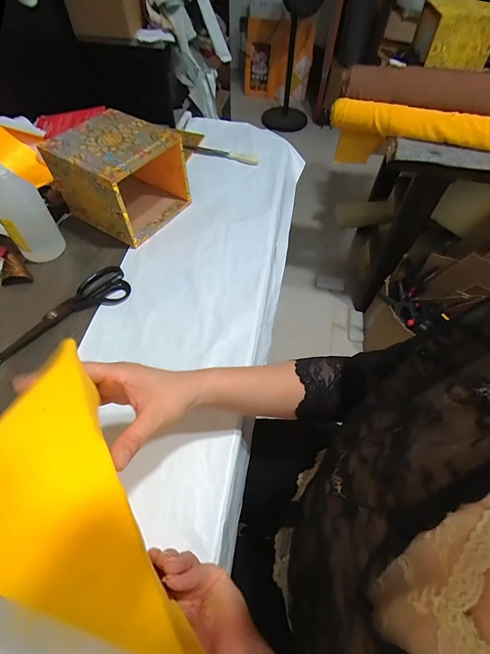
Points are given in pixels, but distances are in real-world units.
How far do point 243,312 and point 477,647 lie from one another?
43.7 cm

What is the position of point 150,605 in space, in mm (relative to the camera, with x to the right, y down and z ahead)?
(-52, 155, 177)

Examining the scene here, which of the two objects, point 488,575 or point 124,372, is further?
point 124,372

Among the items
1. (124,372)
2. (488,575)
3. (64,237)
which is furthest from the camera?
(64,237)

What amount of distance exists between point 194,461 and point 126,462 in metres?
0.179

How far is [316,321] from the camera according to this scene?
139.1cm

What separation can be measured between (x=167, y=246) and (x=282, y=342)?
821 mm

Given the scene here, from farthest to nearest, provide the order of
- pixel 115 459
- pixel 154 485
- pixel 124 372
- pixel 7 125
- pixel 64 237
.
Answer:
pixel 7 125
pixel 64 237
pixel 154 485
pixel 124 372
pixel 115 459

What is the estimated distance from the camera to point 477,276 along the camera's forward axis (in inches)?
41.45

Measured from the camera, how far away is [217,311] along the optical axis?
0.535m

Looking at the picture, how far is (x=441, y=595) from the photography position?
7.24 inches

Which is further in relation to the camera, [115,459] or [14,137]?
[14,137]

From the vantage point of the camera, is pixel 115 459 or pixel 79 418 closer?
pixel 79 418

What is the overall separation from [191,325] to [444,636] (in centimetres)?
43.2

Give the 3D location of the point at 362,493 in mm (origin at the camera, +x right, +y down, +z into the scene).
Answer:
(97, 137, 261)

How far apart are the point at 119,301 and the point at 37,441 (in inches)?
15.16

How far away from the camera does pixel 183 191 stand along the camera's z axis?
671mm

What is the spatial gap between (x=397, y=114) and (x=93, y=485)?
3.165 ft

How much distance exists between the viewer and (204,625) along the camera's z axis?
10.39 inches

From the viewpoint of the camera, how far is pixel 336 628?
0.802 ft

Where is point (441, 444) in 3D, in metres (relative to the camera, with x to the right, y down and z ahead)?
(0.139, 0.083, 0.224)

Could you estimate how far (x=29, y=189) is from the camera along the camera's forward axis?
1.695ft

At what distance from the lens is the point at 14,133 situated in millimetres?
692
